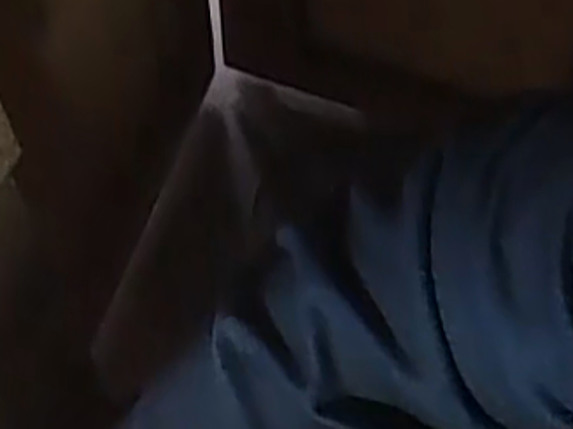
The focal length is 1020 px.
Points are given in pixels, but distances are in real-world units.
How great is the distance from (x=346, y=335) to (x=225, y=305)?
72.3cm

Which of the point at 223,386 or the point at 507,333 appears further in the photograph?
the point at 223,386

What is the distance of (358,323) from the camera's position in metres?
0.292

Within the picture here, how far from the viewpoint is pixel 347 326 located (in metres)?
0.294

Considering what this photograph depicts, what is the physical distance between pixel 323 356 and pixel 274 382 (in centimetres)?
1.7

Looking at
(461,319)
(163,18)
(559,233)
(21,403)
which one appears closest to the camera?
(559,233)

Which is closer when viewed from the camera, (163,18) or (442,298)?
(442,298)

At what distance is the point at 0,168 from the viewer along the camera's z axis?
0.567 metres

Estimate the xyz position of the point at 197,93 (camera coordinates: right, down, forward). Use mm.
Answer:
(-98, -132, 1135)

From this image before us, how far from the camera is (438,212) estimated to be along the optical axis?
0.280m

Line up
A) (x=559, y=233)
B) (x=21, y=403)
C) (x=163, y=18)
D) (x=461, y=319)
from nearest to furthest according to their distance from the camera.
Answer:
(x=559, y=233) < (x=461, y=319) < (x=21, y=403) < (x=163, y=18)

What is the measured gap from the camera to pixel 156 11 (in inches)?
40.26

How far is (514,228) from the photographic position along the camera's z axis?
0.265 metres

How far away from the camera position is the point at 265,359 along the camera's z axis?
0.303m

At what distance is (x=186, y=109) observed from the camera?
1.115m

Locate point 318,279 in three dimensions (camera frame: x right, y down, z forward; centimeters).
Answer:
(0.9, 1.9, 29.8)

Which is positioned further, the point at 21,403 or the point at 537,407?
the point at 21,403

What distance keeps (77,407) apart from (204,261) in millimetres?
189

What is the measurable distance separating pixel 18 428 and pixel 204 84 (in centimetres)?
43.8

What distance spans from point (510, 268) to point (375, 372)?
5.3 centimetres

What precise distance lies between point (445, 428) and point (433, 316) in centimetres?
3.9

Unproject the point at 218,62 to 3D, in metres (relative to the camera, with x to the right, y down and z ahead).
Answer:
(-0.082, -0.182, 1.244)

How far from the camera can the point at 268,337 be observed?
0.309 m
